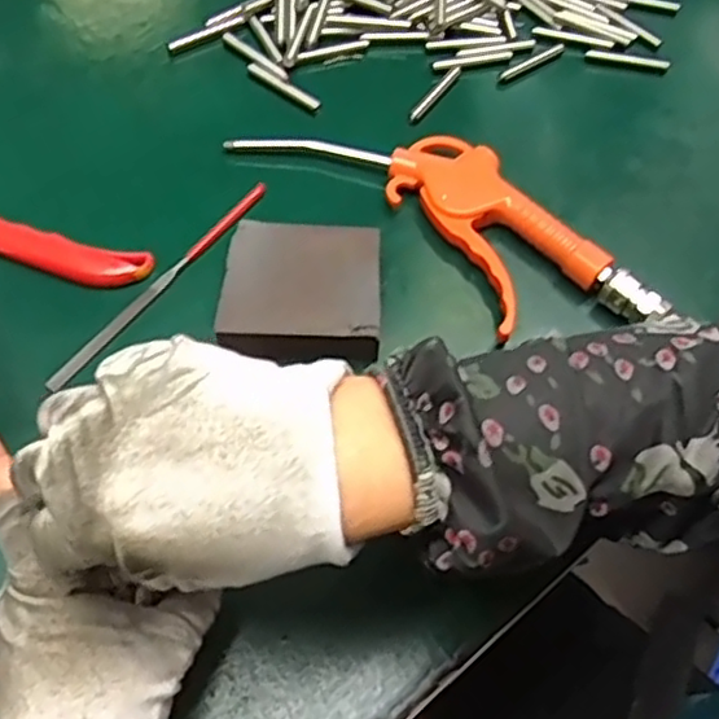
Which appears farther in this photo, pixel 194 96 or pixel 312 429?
pixel 194 96

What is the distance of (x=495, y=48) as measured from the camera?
20.44 inches

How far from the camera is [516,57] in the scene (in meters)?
0.533

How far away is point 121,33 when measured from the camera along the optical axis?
52.1 cm

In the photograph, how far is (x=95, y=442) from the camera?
0.821 feet

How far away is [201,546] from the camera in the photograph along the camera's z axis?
24.1 centimetres

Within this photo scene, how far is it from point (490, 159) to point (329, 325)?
0.151 meters

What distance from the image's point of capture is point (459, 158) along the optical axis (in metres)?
0.456

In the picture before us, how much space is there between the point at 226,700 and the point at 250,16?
0.423 meters

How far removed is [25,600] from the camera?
287 millimetres

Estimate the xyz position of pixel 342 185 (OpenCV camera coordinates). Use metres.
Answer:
(-0.010, -0.106, 0.468)

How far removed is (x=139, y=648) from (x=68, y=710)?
0.091ft

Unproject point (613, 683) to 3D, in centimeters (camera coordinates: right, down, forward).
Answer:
(16.1, 20.2, 50.5)

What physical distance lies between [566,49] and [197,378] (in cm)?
41.2

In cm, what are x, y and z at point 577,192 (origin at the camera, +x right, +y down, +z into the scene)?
(14.3, -11.0, 49.6)

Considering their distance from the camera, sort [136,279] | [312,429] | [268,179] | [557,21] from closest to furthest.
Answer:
[312,429], [136,279], [268,179], [557,21]

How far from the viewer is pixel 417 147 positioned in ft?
1.510

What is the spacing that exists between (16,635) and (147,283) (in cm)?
19.7

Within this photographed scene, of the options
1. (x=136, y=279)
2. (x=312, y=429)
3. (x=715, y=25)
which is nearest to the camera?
(x=312, y=429)

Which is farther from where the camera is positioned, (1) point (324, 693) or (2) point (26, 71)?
(2) point (26, 71)

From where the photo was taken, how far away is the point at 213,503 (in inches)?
9.41

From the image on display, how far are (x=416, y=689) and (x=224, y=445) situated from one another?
0.157m

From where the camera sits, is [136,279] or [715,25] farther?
[715,25]
